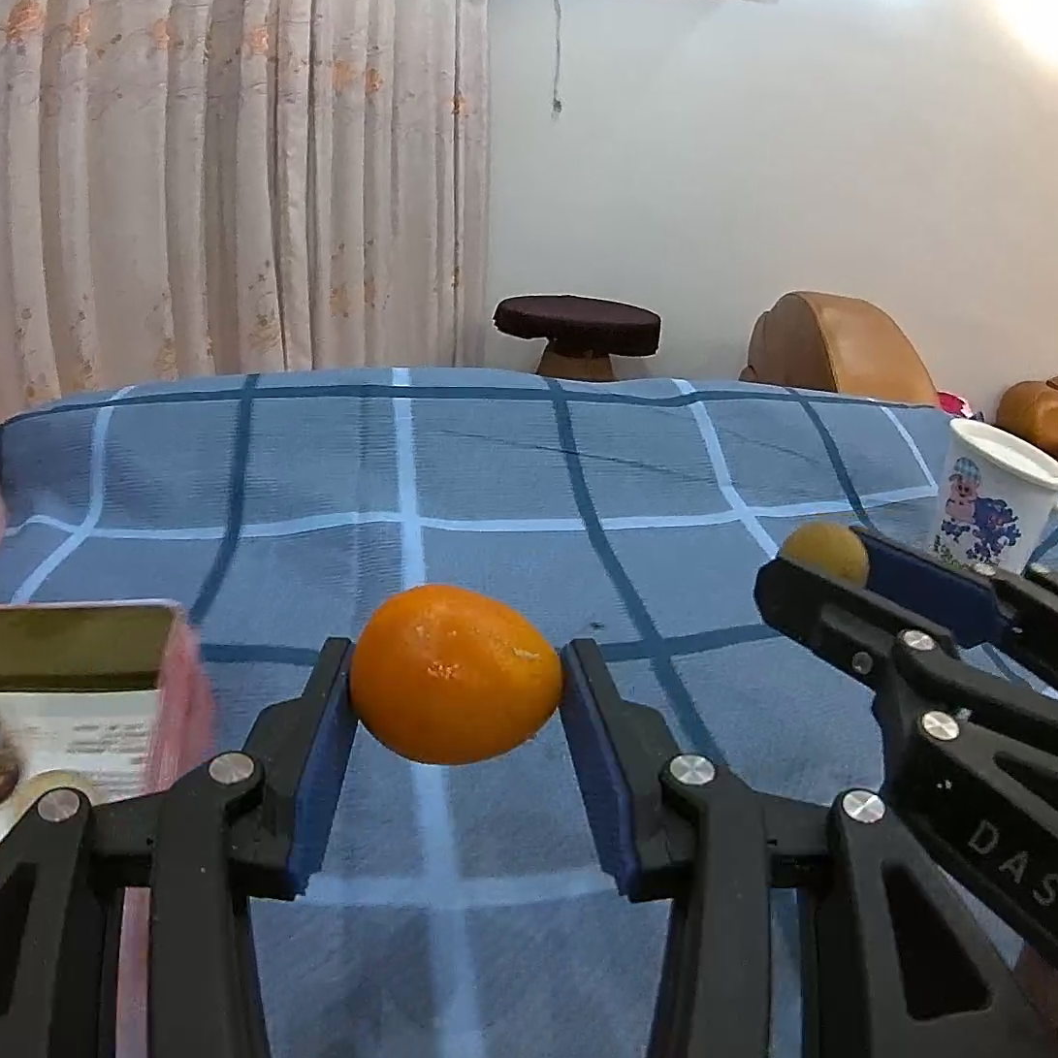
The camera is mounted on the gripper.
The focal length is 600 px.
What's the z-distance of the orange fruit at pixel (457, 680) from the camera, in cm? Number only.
9.8
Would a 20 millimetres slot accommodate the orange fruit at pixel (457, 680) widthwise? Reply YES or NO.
NO.
